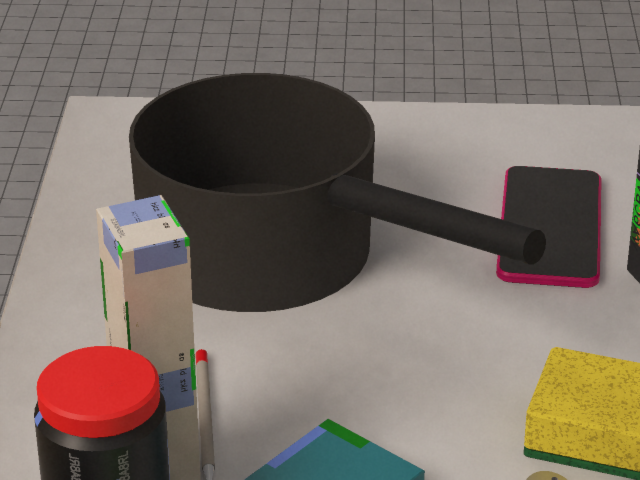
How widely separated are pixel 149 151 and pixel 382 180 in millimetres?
189

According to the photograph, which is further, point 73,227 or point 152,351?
point 73,227

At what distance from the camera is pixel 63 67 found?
3544mm

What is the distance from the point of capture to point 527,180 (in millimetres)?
1430

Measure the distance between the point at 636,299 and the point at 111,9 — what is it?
8.395 ft

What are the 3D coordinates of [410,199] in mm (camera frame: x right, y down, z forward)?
(58, -26, 1222)

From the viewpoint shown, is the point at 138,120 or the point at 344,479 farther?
the point at 138,120

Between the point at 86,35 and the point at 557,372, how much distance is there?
2.580 meters

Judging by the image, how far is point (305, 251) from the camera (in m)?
1.284

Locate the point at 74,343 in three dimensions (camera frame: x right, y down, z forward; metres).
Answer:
(-0.164, 0.069, 1.273)

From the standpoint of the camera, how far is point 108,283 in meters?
1.077

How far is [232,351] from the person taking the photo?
4.150 feet

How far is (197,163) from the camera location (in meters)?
1.411

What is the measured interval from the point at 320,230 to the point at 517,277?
14.8 cm

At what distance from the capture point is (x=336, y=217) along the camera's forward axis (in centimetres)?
128.6

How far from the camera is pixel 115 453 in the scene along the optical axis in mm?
1005

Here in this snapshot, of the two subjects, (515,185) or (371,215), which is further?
(515,185)
